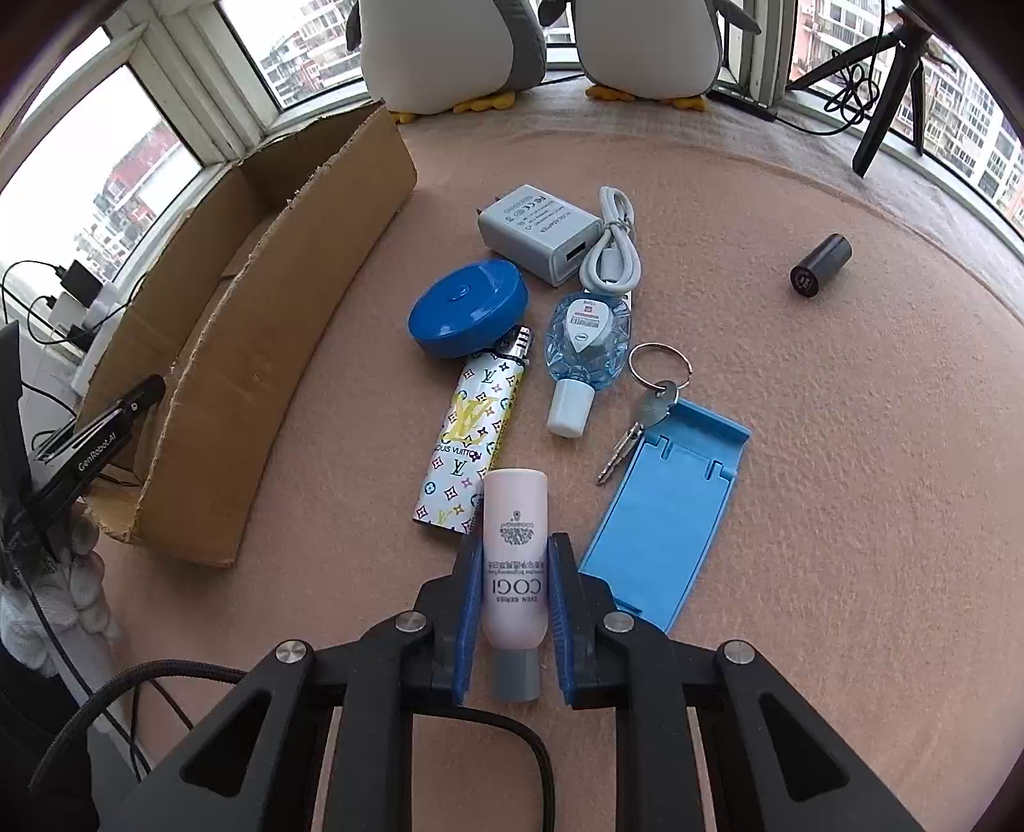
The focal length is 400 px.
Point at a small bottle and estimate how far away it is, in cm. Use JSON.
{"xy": [588, 330], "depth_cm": 13.3}
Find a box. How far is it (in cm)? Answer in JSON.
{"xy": [229, 316], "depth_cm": 11.5}
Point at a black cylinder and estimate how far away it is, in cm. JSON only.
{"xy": [819, 267], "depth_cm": 12.9}
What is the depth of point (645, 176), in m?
0.183
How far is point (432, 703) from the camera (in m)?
0.061
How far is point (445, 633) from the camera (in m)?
0.074
